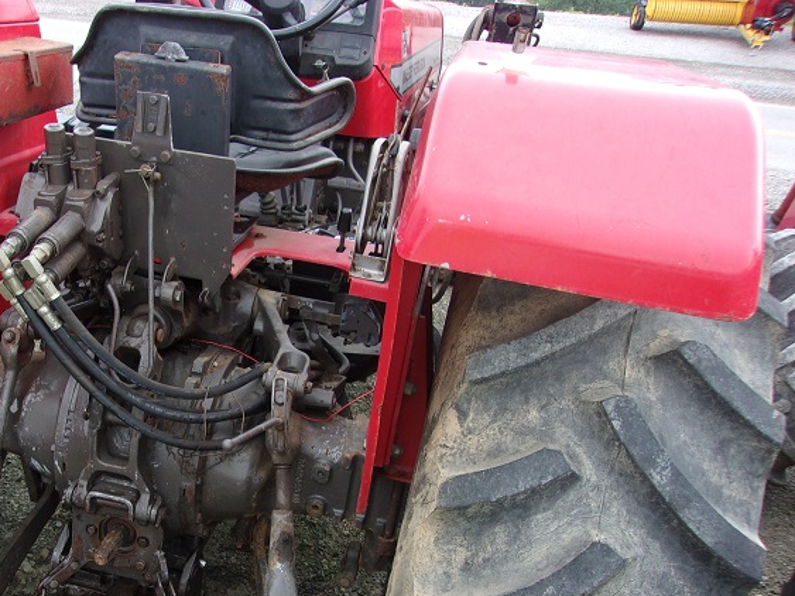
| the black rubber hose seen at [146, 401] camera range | 2.1 m |
